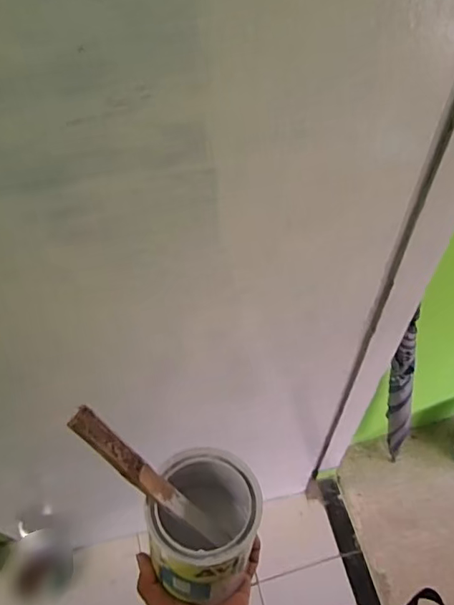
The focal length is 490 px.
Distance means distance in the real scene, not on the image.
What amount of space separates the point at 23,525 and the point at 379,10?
4.979ft

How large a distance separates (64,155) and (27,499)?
1272 mm

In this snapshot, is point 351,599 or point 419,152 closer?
point 419,152

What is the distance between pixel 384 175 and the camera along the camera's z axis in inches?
18.98

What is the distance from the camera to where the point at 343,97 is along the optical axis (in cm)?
40.8

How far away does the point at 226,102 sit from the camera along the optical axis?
0.381 metres

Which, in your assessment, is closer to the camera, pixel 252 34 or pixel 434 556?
pixel 252 34

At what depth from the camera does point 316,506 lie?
4.893 feet

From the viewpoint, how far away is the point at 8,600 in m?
1.438

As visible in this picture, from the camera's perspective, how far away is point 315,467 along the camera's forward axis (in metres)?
1.459

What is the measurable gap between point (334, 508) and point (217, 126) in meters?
1.376

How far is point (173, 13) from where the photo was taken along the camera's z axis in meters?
0.323

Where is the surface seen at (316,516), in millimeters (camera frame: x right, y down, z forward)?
(270, 649, 1478)

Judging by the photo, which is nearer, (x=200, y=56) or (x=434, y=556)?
(x=200, y=56)

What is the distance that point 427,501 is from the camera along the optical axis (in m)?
1.523

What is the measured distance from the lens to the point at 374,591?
138.9 cm

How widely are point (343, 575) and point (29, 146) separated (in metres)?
1.445

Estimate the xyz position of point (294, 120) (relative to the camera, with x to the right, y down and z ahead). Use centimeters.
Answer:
(5.7, -15.4, 41.3)

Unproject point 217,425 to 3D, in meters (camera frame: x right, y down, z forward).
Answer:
(-0.018, 0.233, 0.926)

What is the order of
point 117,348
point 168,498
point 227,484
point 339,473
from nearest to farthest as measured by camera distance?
point 168,498 → point 227,484 → point 117,348 → point 339,473

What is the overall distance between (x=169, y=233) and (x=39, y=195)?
0.425 ft

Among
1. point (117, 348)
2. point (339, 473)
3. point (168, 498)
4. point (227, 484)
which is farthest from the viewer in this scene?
point (339, 473)

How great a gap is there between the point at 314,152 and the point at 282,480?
126.7 centimetres
